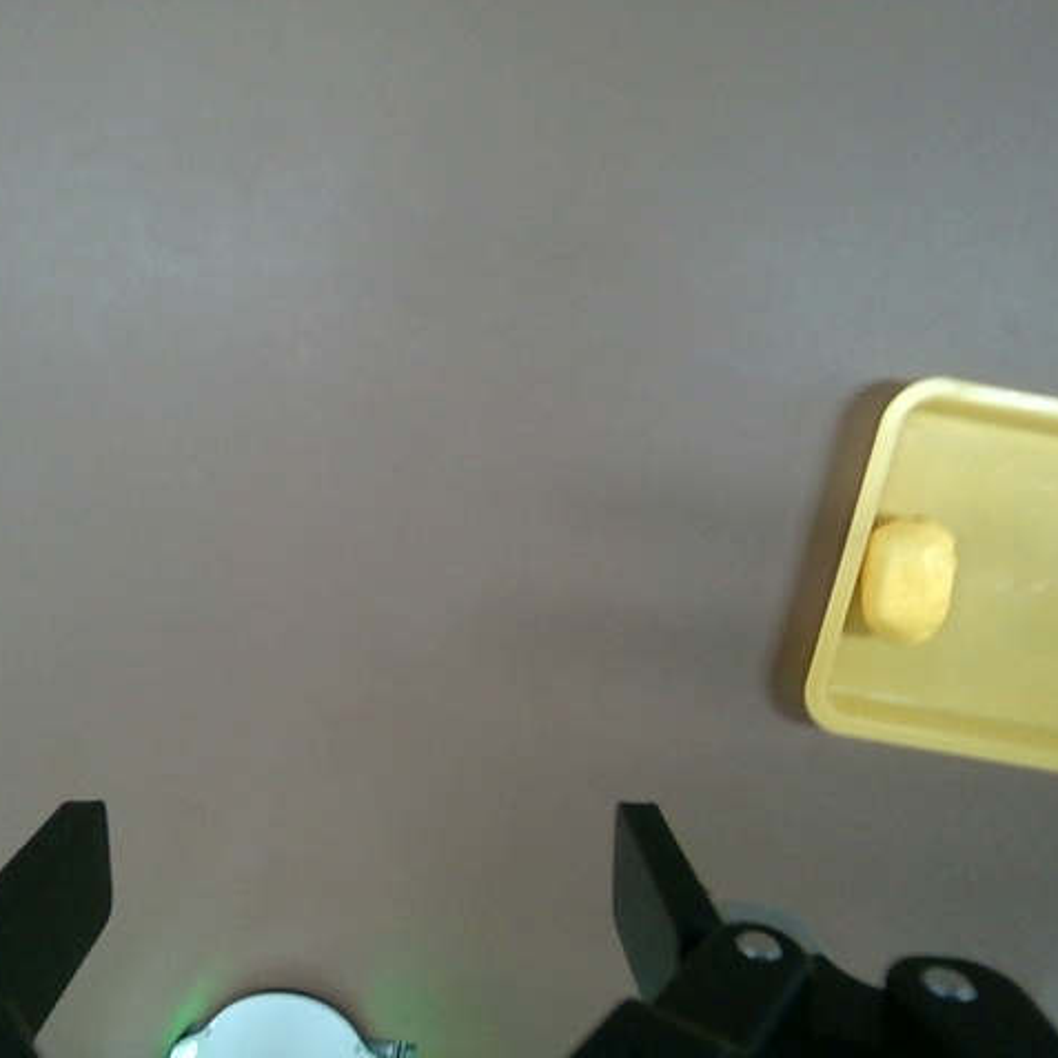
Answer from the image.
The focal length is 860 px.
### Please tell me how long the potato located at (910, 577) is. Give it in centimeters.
8.2 centimeters

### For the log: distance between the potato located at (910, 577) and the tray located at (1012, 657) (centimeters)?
13.1 centimeters

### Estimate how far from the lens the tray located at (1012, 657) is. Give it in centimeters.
62.2 centimeters

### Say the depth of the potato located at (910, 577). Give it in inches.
22.5 inches

